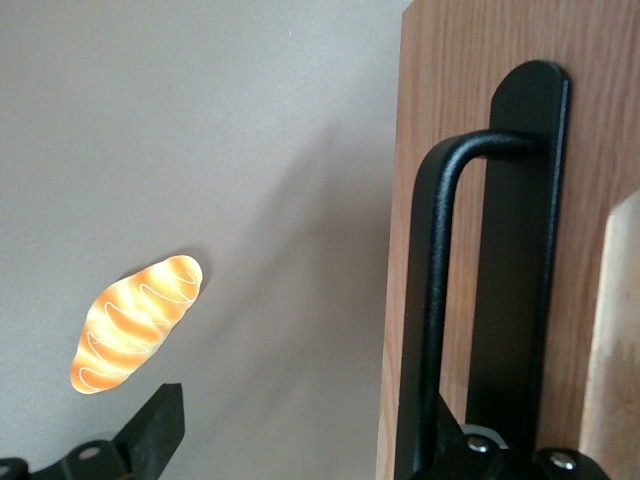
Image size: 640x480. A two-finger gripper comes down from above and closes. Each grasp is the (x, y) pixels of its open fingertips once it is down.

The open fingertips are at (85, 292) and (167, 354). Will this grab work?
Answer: Yes

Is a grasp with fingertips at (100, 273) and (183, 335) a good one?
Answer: Yes

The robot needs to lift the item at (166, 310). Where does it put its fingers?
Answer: [[90, 287], [178, 340]]

